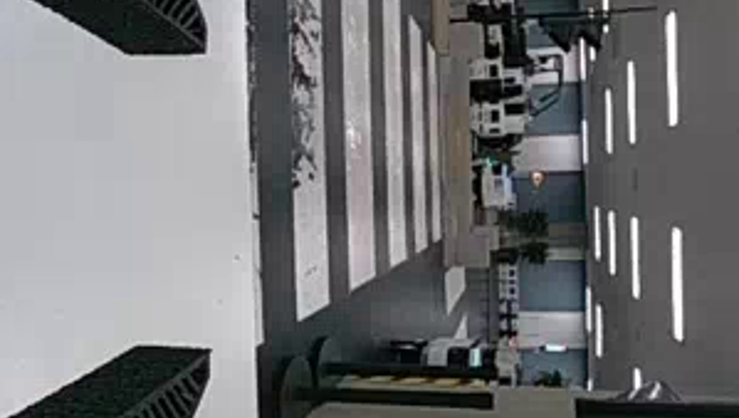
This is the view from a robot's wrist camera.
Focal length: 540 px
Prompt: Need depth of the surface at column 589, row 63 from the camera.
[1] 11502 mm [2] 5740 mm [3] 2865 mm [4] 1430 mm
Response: 1

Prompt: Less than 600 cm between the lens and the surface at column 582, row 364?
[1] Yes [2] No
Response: 2

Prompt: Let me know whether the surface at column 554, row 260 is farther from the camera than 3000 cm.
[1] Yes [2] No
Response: 2

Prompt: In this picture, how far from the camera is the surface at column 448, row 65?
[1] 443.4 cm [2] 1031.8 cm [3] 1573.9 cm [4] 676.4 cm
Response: 4

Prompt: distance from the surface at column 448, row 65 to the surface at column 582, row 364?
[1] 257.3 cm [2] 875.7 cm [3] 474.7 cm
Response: 2

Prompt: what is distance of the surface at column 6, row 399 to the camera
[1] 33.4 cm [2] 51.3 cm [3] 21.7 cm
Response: 1

